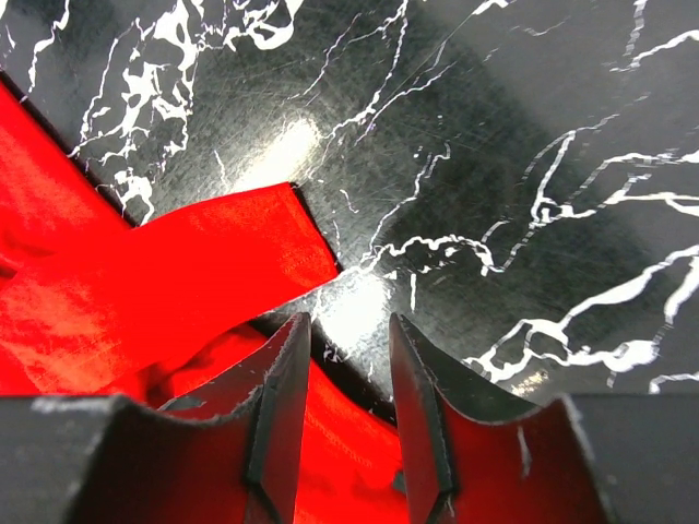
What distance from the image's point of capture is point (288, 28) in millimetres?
195

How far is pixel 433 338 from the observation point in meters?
0.20

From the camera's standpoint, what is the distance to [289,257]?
0.683ft

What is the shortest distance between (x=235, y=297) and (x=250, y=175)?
0.201 feet

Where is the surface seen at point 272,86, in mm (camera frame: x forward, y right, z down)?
(202, -39, -85)

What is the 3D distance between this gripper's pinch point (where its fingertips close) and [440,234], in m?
0.07

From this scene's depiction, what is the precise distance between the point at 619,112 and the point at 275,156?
0.490ft

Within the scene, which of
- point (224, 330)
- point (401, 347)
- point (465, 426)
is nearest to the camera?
point (465, 426)

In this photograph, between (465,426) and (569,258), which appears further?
(569,258)

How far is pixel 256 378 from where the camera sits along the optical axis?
0.09 metres

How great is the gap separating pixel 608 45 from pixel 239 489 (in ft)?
0.64

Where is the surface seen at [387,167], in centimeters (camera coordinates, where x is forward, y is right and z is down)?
(19.5, 1.5, -4.5)

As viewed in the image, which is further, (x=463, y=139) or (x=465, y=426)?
(x=463, y=139)

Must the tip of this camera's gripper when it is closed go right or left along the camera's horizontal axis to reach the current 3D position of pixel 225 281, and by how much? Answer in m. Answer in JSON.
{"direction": "left", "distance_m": 0.061}

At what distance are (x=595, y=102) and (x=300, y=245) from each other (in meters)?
0.14

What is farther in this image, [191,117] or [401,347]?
[191,117]

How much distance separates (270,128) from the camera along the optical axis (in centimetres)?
20.6

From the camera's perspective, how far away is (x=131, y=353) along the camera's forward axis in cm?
19.9

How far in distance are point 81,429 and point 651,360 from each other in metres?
0.21

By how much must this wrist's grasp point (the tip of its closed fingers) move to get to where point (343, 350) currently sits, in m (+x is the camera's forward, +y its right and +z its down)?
(0.069, -0.004, 0.024)

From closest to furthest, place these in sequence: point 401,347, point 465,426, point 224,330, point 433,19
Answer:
point 465,426 → point 401,347 → point 433,19 → point 224,330

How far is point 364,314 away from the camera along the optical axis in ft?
0.69

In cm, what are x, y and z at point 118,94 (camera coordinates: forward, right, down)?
(22.5, -12.5, -9.1)

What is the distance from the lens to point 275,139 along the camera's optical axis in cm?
20.7

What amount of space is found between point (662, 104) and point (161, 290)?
23.0 centimetres

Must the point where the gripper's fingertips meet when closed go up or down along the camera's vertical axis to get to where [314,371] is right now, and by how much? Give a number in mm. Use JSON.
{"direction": "down", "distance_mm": 31}

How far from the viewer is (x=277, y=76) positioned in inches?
7.90
